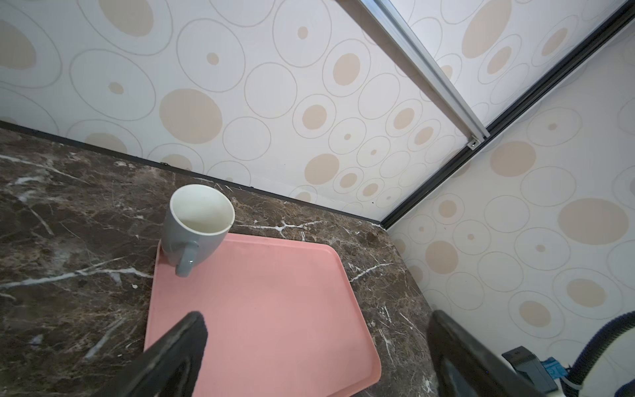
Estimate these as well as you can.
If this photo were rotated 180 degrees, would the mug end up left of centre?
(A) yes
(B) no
B
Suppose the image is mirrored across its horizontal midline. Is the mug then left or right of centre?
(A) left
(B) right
A
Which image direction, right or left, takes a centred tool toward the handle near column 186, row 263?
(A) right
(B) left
B
